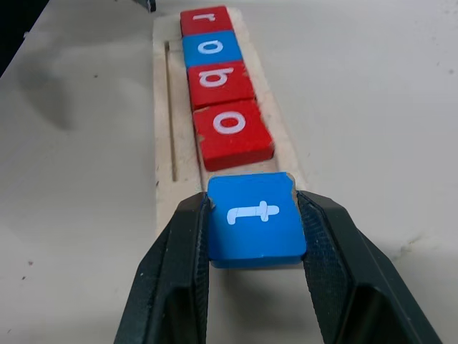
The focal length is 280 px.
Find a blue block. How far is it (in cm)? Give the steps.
Position in the image: (256, 231)
Edge pixels: (253, 174), (258, 267)
Span in the image = √((258 - 253)² + (267 - 174)²) = 93 px
Real span ≈ 3.2 cm
Depth = focal length × real span / span in the image = 280 × 3.2 / 93 = 9.6 cm
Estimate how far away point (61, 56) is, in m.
0.18
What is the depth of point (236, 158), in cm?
11.8
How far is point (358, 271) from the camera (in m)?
0.06
